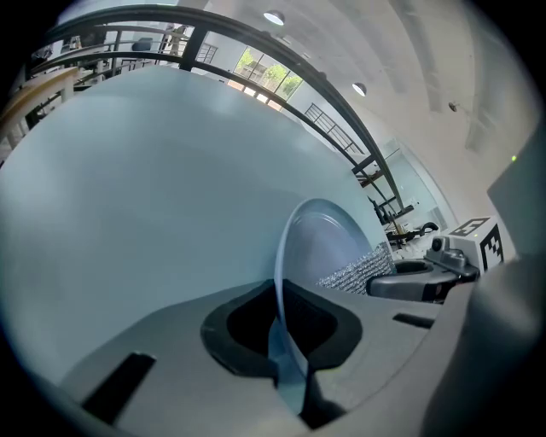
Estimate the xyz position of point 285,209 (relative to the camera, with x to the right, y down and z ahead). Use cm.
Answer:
(1.4, -1.2, 18.3)

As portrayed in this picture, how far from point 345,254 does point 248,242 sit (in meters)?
0.18

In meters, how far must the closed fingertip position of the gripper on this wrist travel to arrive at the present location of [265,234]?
0.05

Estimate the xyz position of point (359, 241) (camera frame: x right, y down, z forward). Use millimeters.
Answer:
(170, 49, 232)

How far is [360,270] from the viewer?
4.75 inches

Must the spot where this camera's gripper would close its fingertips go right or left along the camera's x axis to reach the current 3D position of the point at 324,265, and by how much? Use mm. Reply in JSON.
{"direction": "right", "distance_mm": 62}

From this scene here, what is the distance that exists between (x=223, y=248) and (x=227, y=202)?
5.1 cm

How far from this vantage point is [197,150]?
0.14 m

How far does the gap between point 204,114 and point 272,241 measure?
25.6 centimetres

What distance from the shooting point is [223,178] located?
0.15 metres

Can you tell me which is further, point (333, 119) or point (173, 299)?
point (333, 119)

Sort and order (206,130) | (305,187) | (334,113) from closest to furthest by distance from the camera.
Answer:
(206,130) < (305,187) < (334,113)

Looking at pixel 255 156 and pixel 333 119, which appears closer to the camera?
pixel 255 156

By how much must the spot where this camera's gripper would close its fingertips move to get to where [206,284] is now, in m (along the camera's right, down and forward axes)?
(-0.061, -0.001, -0.023)

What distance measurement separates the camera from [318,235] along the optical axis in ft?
0.61

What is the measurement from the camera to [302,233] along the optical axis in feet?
0.54

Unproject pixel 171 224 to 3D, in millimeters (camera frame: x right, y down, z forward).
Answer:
(-86, 6, 91)

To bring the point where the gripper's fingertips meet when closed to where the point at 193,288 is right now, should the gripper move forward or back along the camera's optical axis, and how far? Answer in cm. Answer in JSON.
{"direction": "back", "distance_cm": 3.0}

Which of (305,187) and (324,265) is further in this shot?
(305,187)

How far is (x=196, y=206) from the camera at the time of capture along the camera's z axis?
0.365ft

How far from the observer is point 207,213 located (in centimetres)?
11.5

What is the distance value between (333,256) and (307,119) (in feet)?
2.69

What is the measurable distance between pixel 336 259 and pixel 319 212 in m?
0.08

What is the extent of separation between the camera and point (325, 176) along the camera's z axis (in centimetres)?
36.9

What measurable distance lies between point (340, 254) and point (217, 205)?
0.657ft

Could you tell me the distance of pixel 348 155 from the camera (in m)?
0.94

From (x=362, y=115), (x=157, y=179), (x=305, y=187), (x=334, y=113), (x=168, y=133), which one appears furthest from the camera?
(x=334, y=113)
